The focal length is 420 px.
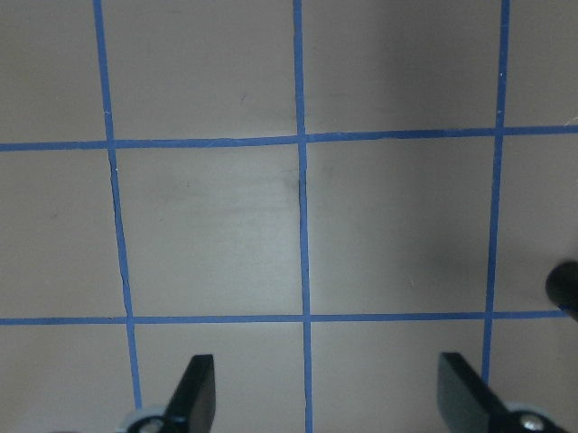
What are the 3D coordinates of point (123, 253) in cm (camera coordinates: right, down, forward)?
(-22.6, 5.0, 55.6)

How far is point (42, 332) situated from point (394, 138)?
543 millimetres

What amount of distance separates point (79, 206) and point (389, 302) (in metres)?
0.428

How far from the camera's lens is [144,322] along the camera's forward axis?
572 millimetres

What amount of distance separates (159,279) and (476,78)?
0.475 meters

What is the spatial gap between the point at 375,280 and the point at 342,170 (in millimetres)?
151

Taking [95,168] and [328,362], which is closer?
[95,168]

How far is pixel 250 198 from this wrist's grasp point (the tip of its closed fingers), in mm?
390

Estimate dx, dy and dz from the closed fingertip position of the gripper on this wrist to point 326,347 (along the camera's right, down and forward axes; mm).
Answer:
(34, 121, 408)

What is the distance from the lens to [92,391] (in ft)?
1.949

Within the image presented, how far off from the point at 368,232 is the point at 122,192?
1.060 feet

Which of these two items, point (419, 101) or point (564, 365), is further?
point (564, 365)

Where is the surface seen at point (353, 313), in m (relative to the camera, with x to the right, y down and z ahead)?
(0.081, 0.131, 0.559)

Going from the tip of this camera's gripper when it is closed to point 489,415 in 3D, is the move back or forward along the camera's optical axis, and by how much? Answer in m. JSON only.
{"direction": "back", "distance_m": 0.049}

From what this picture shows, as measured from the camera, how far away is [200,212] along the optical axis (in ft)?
1.778

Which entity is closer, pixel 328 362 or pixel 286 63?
pixel 286 63

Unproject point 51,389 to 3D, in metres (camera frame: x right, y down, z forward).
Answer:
(-0.347, 0.249, 0.596)

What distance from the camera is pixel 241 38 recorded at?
502 mm

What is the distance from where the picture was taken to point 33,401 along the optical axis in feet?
1.970

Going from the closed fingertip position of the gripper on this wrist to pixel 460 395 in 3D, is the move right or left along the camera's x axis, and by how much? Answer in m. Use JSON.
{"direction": "right", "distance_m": 0.039}

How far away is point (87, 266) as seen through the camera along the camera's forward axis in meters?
0.561

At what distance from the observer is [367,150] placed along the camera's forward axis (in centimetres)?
52.0

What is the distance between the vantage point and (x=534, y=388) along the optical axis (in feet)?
1.865

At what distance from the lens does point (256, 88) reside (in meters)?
0.512

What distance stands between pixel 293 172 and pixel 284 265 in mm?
123
